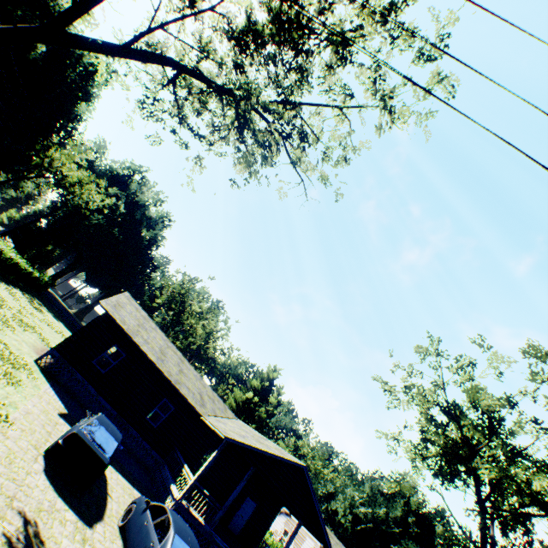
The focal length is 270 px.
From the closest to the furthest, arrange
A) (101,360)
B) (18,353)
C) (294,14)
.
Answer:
(294,14)
(18,353)
(101,360)

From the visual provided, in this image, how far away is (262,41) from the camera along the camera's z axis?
31.7ft

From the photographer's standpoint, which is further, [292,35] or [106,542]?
[292,35]

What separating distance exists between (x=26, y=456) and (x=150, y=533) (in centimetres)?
435

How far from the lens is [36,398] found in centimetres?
1207

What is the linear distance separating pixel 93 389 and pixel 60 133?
204 feet

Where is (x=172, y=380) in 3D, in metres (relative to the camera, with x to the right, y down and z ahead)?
(-6.78, 7.12, 18.31)

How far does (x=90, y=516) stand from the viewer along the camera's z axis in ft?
28.2

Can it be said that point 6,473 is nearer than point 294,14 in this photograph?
Yes

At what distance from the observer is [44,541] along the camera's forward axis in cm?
629

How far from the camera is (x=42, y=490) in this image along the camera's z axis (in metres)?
7.63

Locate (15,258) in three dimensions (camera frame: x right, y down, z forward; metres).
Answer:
(-26.34, -1.62, 27.95)

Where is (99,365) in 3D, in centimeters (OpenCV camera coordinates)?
(-1624, 850, 2553)

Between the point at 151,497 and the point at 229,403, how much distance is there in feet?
161

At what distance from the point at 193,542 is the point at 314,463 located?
73.0m

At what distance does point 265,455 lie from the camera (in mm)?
16672

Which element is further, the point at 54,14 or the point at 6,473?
the point at 54,14

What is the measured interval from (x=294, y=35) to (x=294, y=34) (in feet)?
0.09

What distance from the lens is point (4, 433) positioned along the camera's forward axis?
8.18m

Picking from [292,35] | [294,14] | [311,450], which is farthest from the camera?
[311,450]

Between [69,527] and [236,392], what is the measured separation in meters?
55.4

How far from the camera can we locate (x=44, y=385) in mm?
14133

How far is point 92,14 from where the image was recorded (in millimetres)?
11039
